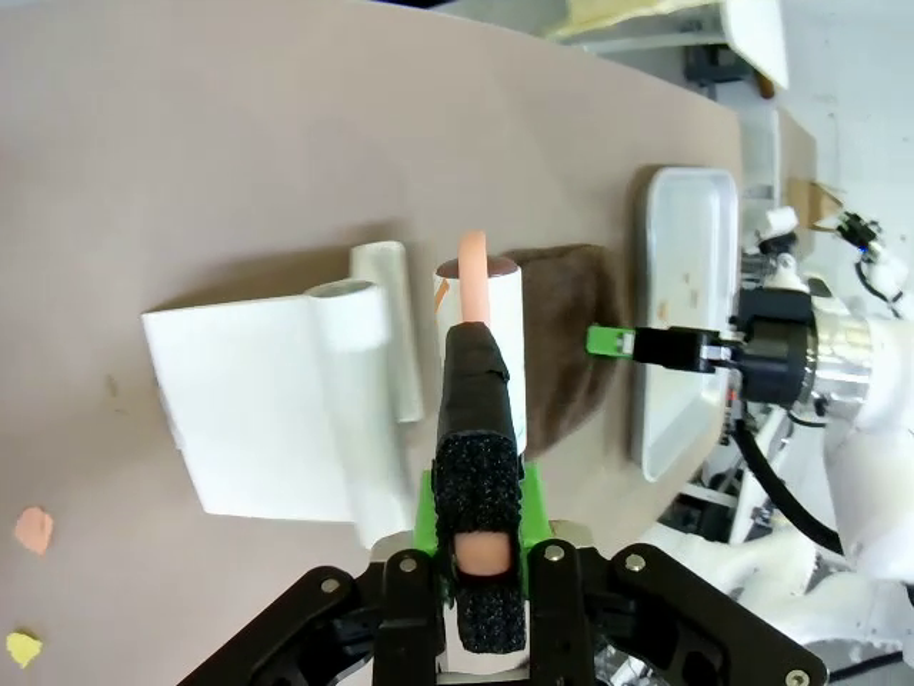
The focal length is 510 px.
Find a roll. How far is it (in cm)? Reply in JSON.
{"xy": [347, 307], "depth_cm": 16.3}
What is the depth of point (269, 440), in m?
0.204
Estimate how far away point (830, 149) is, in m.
2.731
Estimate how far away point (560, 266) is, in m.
0.387
